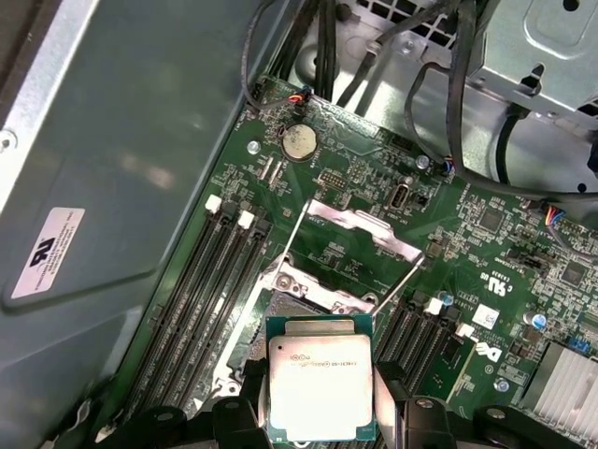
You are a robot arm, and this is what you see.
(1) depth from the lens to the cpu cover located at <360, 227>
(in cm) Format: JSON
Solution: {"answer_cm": 21.4}
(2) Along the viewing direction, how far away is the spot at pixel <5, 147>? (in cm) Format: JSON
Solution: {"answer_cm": 7.4}
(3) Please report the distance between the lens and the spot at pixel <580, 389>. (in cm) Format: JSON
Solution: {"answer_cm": 20.8}
